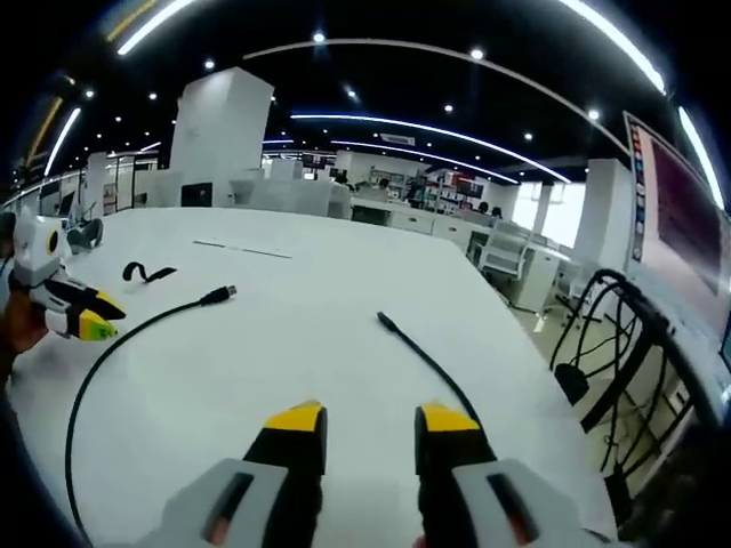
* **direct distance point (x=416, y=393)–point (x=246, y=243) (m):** 0.51
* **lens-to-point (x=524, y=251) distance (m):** 2.10
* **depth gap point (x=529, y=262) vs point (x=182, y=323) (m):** 2.04
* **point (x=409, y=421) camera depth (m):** 0.17
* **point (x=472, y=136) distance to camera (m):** 4.10
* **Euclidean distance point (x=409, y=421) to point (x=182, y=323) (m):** 0.26
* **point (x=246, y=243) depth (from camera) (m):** 0.51
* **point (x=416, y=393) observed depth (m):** 0.20
